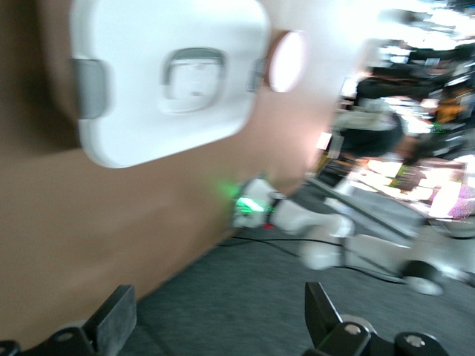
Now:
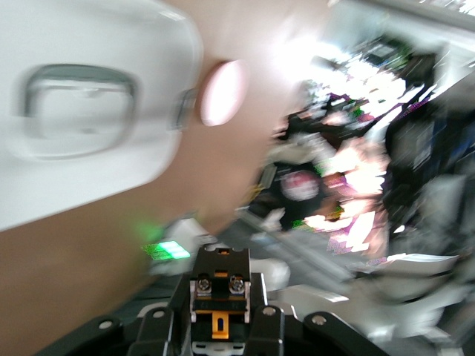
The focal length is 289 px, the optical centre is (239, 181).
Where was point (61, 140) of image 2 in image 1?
[182, 100]
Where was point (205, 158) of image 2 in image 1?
[274, 123]
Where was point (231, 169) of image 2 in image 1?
[299, 134]
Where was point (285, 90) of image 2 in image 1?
[349, 52]
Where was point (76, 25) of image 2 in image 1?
[191, 22]
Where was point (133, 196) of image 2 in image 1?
[217, 156]
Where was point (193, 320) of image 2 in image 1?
moved
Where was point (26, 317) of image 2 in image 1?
[150, 244]
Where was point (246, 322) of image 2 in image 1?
moved
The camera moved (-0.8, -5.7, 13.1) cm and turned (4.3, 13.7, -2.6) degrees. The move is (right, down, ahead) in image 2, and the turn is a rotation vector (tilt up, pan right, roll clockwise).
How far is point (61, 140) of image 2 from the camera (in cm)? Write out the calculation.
Same point in image 1: (182, 100)
Lens distortion: small
With the camera's turn undone = (182, 100) rotated by (-4.3, -13.7, 2.6) degrees = (111, 113)
Shift in x = 111 − 61 = 50 px
Pixels from centre = 111 − 239 = -128 px
Depth = (focal length × move right − pixels from centre × move ahead) ÷ shift = (289 × (-0.8) − (-128) × 13.1) ÷ 50 = (-231.2 − (-1676.8)) ÷ 50 = 1445.6 ÷ 50 = 28.9 cm
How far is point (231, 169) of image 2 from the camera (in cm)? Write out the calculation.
Same point in image 1: (299, 134)
Lens distortion: small
With the camera's turn undone = (299, 134) rotated by (-4.3, -13.7, 2.6) degrees = (230, 158)
Shift in y = 158 − 169 = -11 px
Pixels from centre = 158 − 181 = -23 px
Depth = (focal length × move down − pixels from centre × move ahead) ÷ shift = (289 × (-5.7) − (-23) × 13.1) ÷ (-11) = (-1647.3 − (-301.3)) ÷ (-11) = -1346 ÷ (-11) = 122.4 cm
